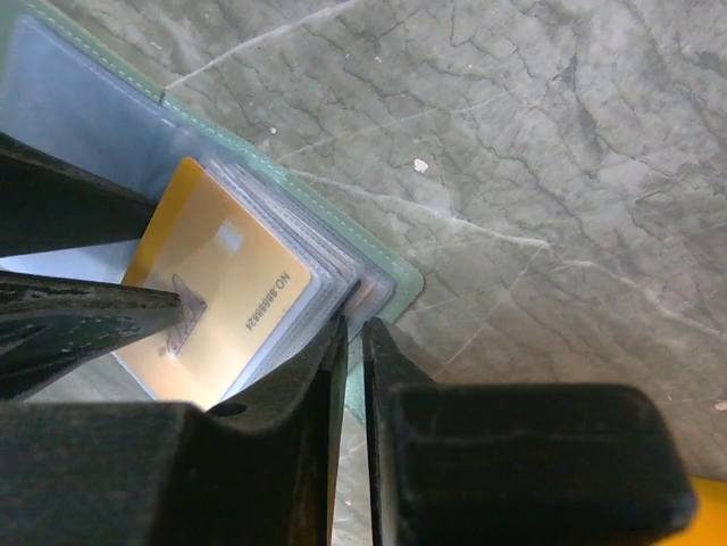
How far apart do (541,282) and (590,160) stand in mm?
40

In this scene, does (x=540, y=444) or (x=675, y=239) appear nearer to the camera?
(x=540, y=444)

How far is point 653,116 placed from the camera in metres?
0.120

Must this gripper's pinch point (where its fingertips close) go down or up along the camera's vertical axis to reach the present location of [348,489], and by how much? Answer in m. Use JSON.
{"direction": "down", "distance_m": 0.080}

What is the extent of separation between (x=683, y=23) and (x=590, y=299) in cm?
7.8

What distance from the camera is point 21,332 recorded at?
0.326ft

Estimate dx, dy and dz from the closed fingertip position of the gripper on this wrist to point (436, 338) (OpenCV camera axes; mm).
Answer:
(26, 7, 9)

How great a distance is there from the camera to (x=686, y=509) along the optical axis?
0.095 feet

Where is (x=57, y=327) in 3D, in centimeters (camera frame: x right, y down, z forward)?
(-7.5, 1.4, 10.6)

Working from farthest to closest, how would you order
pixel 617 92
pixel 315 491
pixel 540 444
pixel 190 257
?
1. pixel 190 257
2. pixel 617 92
3. pixel 315 491
4. pixel 540 444

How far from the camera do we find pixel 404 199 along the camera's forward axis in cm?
14.2

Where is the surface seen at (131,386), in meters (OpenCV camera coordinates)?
(-0.108, 0.052, 0.199)

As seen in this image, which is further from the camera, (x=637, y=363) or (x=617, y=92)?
(x=637, y=363)

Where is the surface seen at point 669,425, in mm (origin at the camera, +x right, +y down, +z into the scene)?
(103, 54, 153)

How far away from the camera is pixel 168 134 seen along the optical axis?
0.480 ft

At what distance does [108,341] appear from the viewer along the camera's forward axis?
124 mm

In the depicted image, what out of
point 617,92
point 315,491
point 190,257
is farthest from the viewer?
point 190,257

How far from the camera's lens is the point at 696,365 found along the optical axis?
0.143 m

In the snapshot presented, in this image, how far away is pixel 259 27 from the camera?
131 millimetres

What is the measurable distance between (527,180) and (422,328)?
61 mm

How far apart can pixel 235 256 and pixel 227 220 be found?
11 millimetres

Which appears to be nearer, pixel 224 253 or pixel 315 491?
pixel 315 491

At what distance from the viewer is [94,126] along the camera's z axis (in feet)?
0.487

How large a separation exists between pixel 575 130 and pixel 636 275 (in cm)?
4.9

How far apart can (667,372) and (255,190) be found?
0.146 meters

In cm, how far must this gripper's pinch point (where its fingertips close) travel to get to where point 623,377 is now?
9.0

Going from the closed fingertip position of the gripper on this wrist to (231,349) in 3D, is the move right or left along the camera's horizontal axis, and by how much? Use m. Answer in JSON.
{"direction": "left", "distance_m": 0.042}
